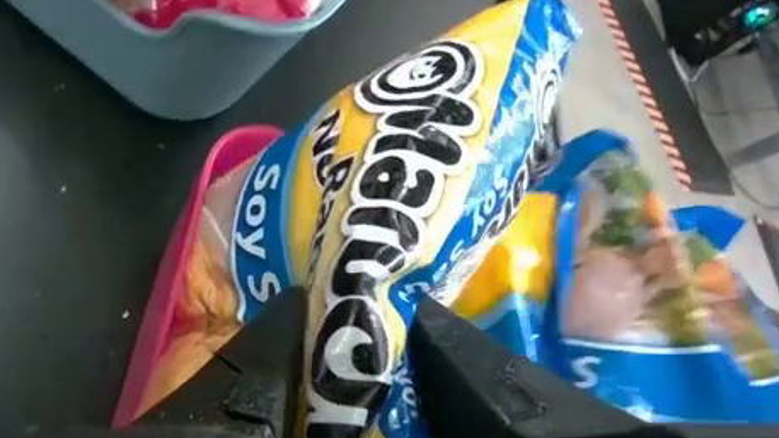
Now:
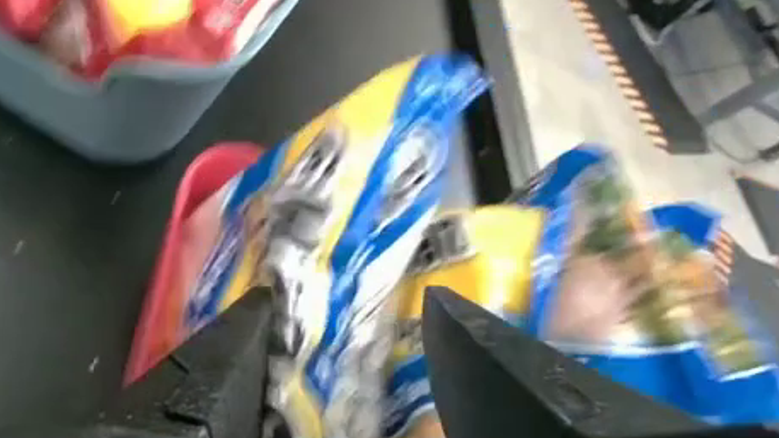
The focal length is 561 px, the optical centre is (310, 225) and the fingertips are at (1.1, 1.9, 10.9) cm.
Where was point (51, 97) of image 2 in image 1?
[119, 41]
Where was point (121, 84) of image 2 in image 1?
[194, 29]
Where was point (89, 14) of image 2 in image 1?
out of view
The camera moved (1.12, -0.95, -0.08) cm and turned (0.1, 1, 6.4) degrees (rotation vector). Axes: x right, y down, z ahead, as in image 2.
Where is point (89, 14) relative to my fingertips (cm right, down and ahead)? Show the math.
Match in image 1: out of view, so can't triangulate
Depth by eye ≈ 17.3 cm
Right of the camera = (x - centre x) × depth / focal length = (89 - 310) × 17.3 / 561 = -6.8 cm
Down from the camera = (y - centre y) × depth / focal length = (14 - 225) × 17.3 / 561 = -6.5 cm
From the fingertips = (right, down, depth) - fingertips = (-6.8, -6.5, 17.3) - (1.1, 1.9, 10.9) = (-7.9, -8.4, 6.4) cm
Is that point where the fingertips would close? no
